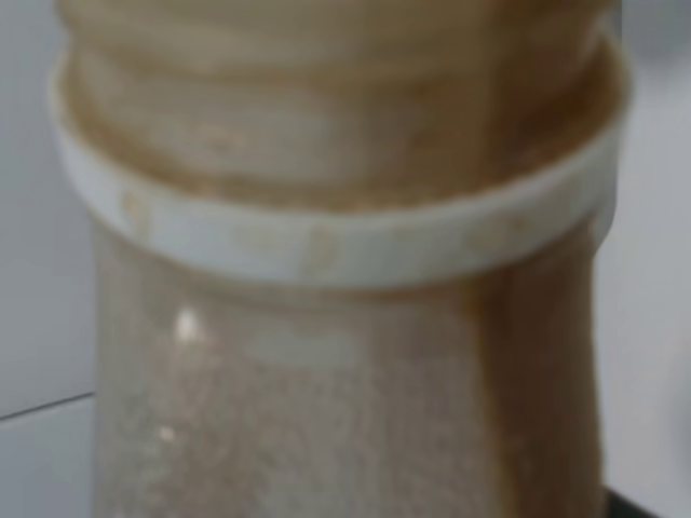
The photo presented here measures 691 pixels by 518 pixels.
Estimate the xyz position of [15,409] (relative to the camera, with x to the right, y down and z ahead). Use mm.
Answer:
(-276, 130, 555)

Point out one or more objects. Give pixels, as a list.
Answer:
- brownish beverage [346, 421]

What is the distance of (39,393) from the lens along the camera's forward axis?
1.819 ft

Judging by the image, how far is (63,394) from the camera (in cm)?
56.5

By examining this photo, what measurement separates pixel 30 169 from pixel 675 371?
0.413 metres

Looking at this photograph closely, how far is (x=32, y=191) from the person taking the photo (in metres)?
0.463

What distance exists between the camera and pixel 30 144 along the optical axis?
44.6cm

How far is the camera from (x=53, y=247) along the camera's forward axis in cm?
49.2

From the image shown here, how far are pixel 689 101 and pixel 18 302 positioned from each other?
1.542 ft

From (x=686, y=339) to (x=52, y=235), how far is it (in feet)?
1.367

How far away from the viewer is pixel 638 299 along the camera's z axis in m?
0.335

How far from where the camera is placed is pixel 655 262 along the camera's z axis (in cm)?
31.1

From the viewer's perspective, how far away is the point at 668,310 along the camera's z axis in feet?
0.992

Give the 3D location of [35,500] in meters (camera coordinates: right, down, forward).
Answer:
(-0.247, 0.196, 0.528)

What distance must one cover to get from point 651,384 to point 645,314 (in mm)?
36
